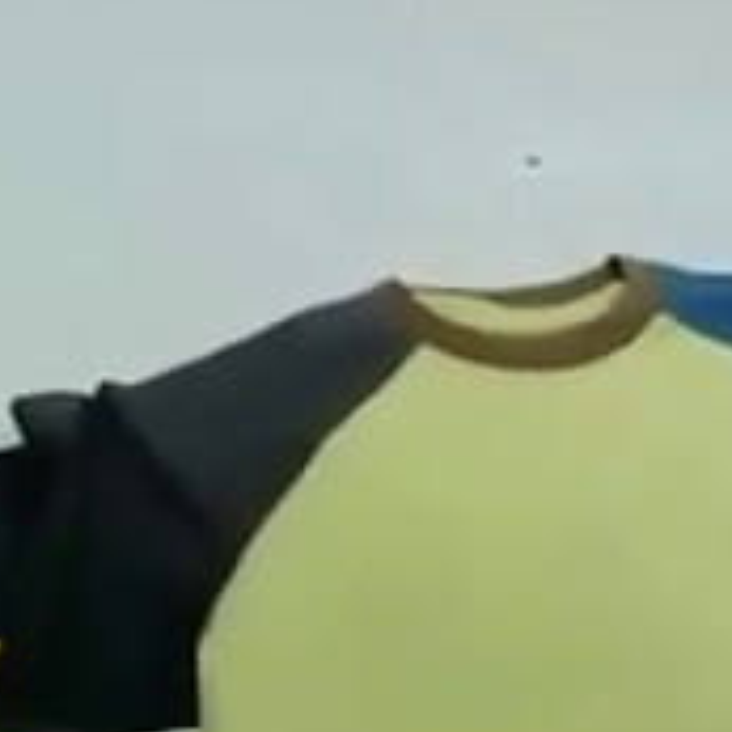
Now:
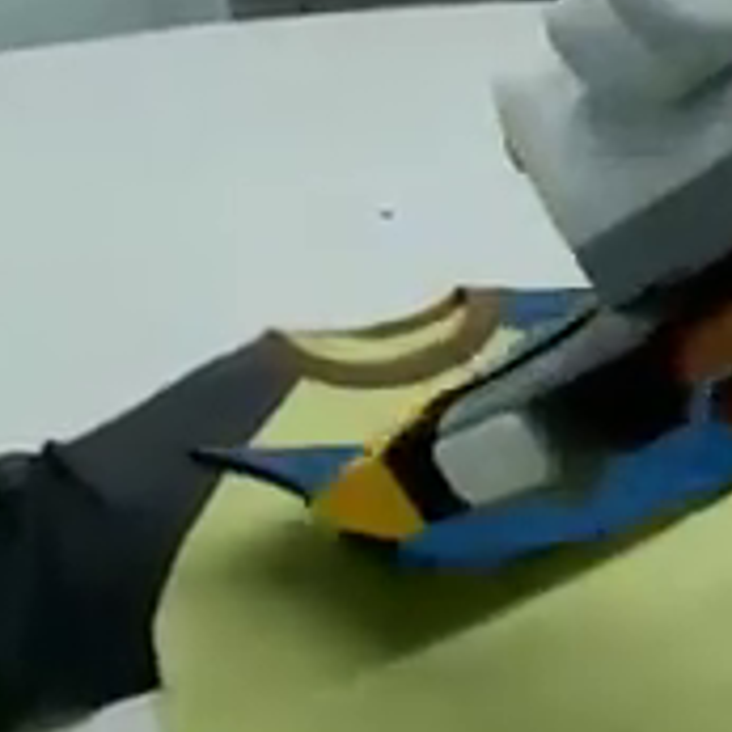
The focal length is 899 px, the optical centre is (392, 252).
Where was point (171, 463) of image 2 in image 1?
[251, 429]
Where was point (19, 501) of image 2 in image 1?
[58, 452]
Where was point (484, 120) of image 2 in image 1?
[637, 76]
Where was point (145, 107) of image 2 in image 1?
[272, 13]
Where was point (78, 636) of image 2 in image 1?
[106, 638]
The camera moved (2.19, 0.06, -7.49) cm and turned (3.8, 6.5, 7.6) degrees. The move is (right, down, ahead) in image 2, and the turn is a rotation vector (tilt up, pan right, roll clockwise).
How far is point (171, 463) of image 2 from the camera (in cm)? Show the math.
Match in image 1: (251, 429)
Lens distortion: too large to triangulate
Depth ~ 39.6 cm
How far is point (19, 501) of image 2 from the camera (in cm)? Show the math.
Match in image 1: (58, 452)
Lens distortion: too large to triangulate
Depth ~ 35.7 cm
